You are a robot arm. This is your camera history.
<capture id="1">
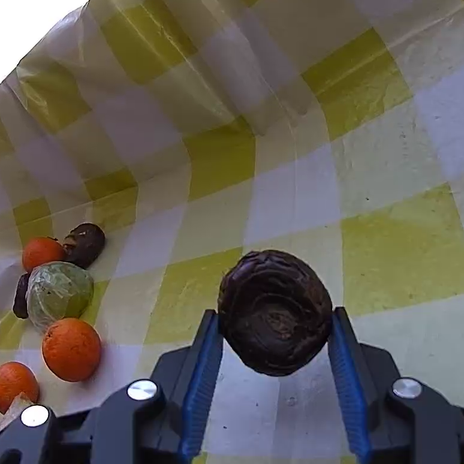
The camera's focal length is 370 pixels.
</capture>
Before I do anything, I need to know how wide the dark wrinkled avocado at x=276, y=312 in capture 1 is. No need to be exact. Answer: 36 millimetres
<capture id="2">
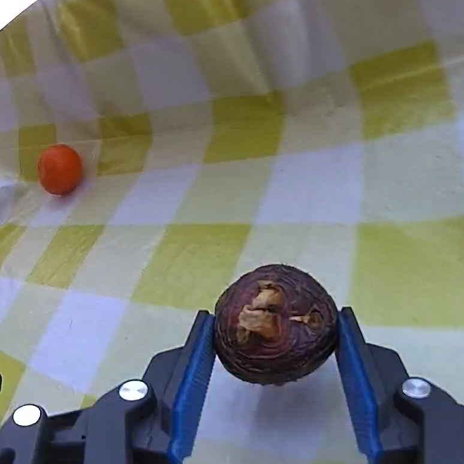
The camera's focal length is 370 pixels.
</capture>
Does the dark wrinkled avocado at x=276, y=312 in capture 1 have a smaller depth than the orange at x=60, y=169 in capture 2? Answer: yes
